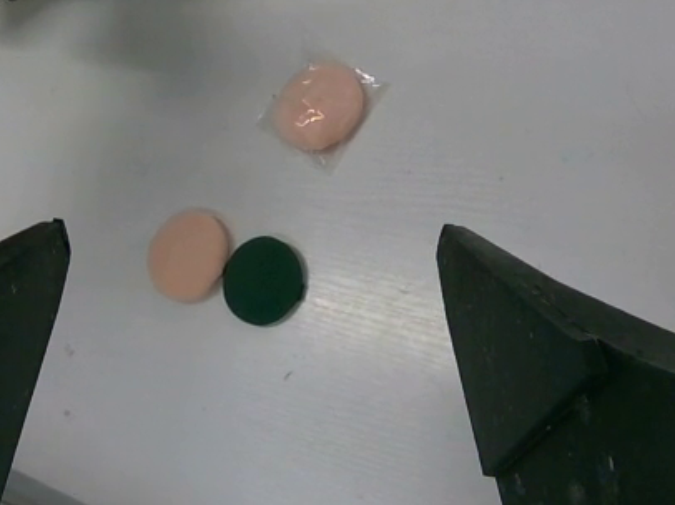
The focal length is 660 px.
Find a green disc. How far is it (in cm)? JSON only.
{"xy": [265, 286], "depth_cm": 38.6}
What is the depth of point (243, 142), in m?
0.43
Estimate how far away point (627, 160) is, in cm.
33.0
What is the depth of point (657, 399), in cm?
6.1
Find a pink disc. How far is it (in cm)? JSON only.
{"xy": [320, 105], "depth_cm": 40.8}
